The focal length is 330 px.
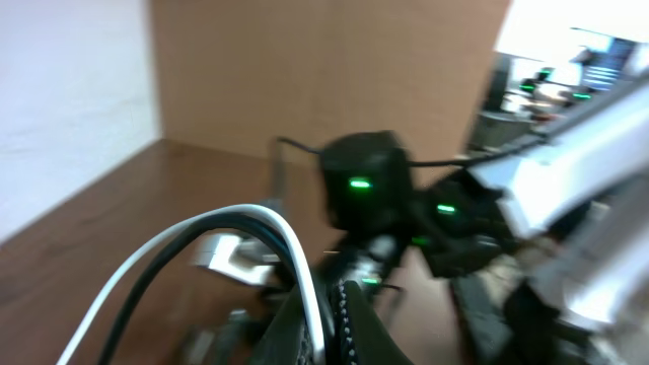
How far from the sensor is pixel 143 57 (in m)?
0.79

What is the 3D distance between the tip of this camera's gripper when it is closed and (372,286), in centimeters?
16.7

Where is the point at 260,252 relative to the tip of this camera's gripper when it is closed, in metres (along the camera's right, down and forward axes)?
(-0.046, 0.015, 0.135)

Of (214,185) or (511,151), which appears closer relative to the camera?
(511,151)

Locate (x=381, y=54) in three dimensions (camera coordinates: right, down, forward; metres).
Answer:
(0.129, -0.304, 0.776)

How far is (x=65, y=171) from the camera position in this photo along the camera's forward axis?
609 millimetres

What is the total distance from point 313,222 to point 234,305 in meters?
0.27

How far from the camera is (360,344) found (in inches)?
2.42

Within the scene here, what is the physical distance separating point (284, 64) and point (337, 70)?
0.13 meters

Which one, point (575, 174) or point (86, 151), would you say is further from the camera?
point (86, 151)

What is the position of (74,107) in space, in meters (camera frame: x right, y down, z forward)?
(-0.468, -0.139, 0.603)

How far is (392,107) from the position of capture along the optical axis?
0.83 m

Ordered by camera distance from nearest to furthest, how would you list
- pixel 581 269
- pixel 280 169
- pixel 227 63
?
pixel 581 269, pixel 227 63, pixel 280 169

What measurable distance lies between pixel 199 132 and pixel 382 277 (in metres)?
0.79

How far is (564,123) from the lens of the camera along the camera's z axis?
280mm

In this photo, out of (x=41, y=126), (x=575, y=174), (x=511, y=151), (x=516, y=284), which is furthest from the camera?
(x=41, y=126)

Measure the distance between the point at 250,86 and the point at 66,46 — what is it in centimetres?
37.3

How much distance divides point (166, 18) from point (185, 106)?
0.21 m

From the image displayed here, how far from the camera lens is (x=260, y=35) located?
0.77 meters

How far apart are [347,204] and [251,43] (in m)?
0.67

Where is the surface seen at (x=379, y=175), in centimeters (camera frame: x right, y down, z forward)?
(3.7, -0.5, 23.0)

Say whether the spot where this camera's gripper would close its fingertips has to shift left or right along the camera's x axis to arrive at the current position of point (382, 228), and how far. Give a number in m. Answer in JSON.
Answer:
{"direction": "right", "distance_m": 0.044}

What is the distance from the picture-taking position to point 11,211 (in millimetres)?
517

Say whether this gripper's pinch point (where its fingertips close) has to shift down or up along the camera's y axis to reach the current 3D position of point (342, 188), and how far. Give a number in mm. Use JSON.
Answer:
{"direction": "up", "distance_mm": 30}

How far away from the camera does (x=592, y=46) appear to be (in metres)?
2.87

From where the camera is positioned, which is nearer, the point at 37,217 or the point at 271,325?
the point at 271,325

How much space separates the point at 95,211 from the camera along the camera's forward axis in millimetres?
615
